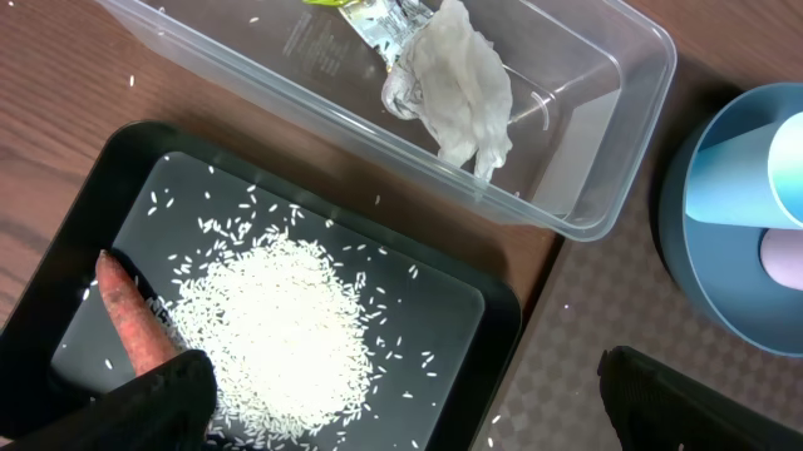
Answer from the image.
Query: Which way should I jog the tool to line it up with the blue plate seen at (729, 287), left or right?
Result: right
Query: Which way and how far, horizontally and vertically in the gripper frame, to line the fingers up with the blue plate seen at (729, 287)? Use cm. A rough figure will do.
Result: right: 27 centimeters and down: 12 centimeters
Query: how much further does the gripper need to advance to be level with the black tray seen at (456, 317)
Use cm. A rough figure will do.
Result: 17 centimeters
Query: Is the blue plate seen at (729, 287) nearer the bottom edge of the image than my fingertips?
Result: no
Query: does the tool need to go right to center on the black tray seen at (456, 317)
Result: yes
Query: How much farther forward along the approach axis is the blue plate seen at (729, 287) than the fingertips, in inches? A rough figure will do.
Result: 8 inches
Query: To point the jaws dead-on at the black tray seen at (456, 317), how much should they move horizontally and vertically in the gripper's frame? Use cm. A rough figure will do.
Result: right: 4 centimeters and down: 12 centimeters
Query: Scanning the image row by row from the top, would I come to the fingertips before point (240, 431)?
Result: yes
